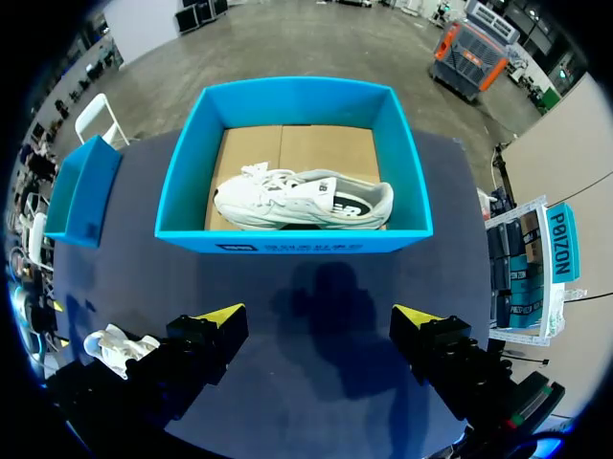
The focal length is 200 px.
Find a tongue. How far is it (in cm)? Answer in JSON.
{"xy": [320, 190], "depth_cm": 26.5}
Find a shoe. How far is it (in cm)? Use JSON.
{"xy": [261, 200], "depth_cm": 28.0}
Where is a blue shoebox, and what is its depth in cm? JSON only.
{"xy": [283, 100], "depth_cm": 33.5}
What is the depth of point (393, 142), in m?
0.33
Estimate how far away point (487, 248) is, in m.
0.40
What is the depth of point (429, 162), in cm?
43.2
